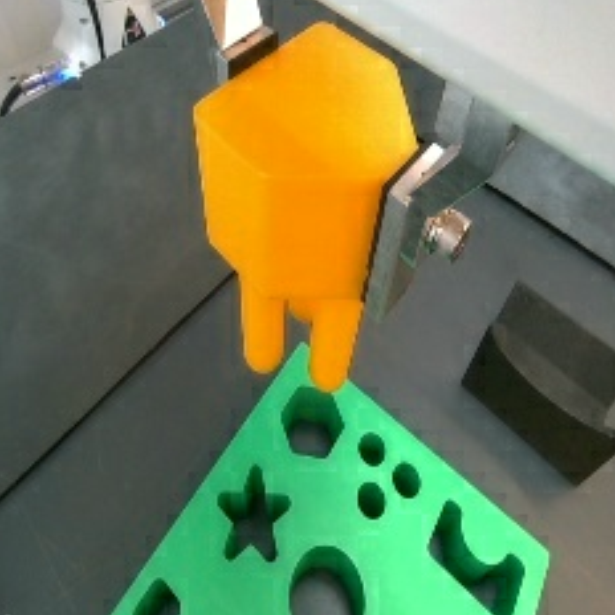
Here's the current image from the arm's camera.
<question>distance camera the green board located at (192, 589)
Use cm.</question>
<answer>About 28.7 centimeters from the camera.</answer>
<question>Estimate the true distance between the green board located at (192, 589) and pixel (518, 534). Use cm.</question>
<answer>About 24.2 centimeters apart.</answer>
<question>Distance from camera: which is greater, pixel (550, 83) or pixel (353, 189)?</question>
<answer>Pixel (353, 189) is more distant.</answer>
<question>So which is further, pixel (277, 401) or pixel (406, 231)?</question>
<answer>Pixel (277, 401) is deeper.</answer>
